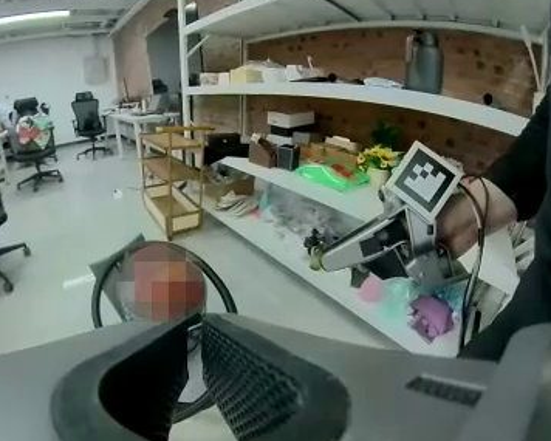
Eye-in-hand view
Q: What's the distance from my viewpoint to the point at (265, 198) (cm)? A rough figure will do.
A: 169
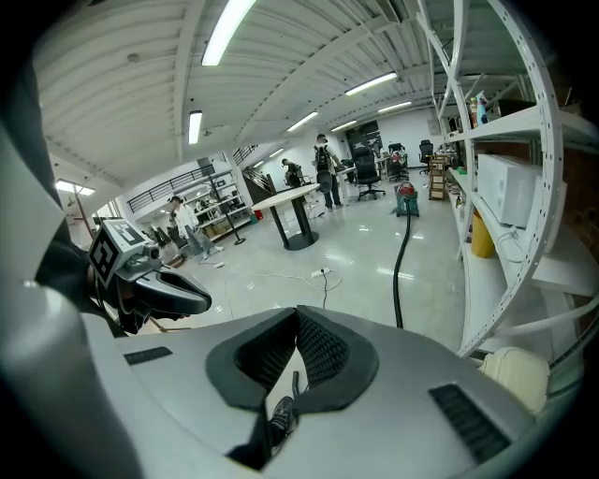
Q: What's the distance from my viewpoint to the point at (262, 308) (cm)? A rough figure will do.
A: 123
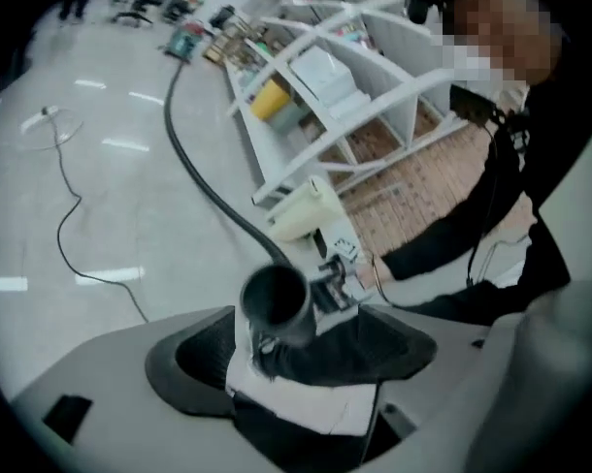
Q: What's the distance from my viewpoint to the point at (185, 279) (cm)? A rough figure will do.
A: 43
